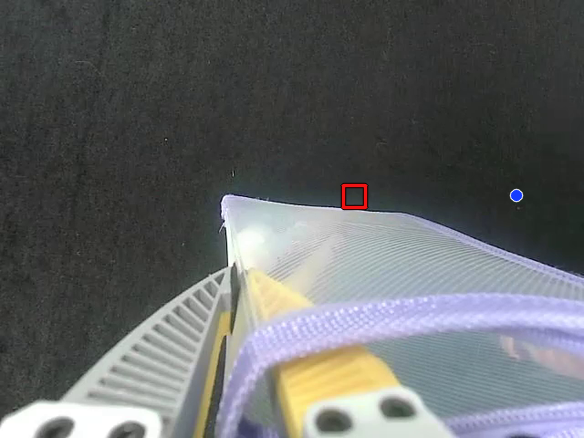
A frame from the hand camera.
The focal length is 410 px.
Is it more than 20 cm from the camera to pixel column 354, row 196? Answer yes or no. Yes
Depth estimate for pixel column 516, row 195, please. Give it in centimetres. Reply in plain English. Maybe 29 cm.
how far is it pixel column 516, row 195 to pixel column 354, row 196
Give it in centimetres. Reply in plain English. Straight line: 11 cm.
